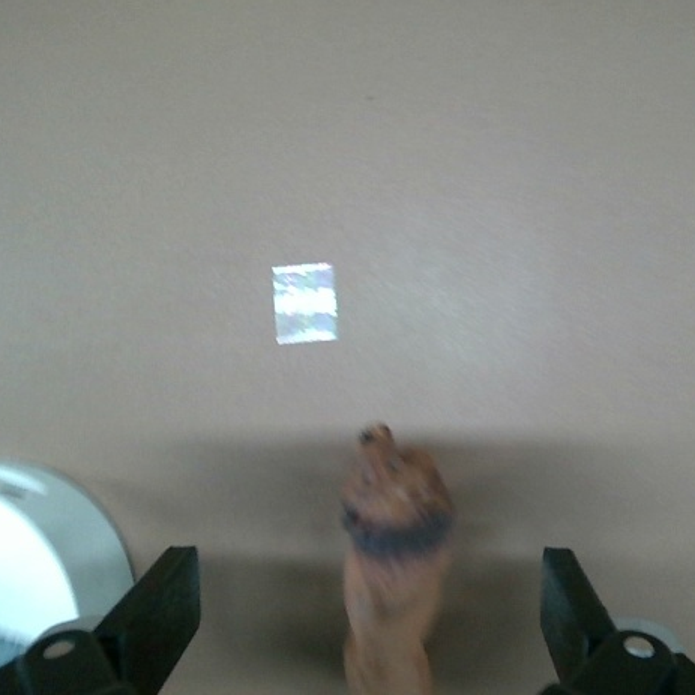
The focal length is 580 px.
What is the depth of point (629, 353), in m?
0.227
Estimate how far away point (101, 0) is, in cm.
23.7
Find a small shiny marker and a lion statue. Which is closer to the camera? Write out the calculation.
Small shiny marker: at (305, 302), depth ≈ 23.0 cm
Lion statue: at (395, 553), depth ≈ 16.3 cm
Comparison: 16.3 < 23.0
Closer to the camera: lion statue
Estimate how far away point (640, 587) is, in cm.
22.3
